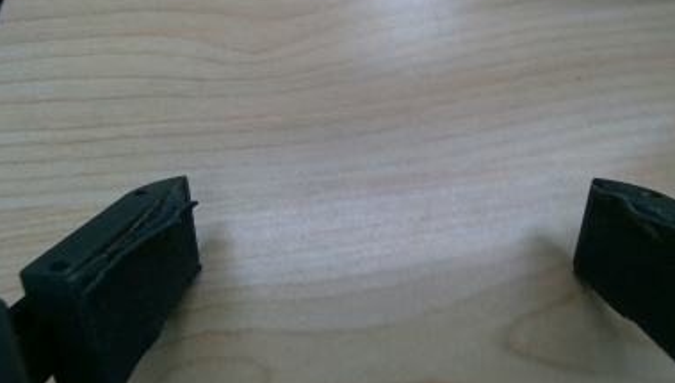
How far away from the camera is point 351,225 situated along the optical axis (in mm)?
105

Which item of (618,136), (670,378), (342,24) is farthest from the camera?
(342,24)

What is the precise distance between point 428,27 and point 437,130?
0.139 ft

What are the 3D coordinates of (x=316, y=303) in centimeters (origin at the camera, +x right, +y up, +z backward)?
(-0.5, -2.8, -9.7)

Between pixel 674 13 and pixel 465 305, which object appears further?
pixel 674 13

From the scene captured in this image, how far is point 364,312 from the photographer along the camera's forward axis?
0.096 metres

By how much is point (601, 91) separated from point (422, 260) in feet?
0.268

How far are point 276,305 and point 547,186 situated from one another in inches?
3.20

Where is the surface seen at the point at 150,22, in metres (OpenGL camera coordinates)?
(-0.067, 0.061, -0.138)

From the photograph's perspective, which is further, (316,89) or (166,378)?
(316,89)

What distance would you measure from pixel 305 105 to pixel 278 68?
18 millimetres

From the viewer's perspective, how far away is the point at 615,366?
8.9 cm

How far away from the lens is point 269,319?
0.096 meters

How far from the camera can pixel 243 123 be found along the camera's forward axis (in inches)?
4.69

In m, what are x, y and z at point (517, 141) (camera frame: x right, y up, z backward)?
(0.054, 0.015, -0.114)

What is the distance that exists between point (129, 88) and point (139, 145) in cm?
2.3

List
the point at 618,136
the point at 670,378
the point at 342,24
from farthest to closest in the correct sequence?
the point at 342,24, the point at 618,136, the point at 670,378

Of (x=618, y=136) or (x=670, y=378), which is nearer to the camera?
(x=670, y=378)

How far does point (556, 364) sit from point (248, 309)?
0.246 feet

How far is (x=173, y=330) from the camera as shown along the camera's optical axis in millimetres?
96

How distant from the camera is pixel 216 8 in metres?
0.139

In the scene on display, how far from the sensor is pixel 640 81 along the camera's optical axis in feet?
0.398

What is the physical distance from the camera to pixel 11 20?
0.457 ft
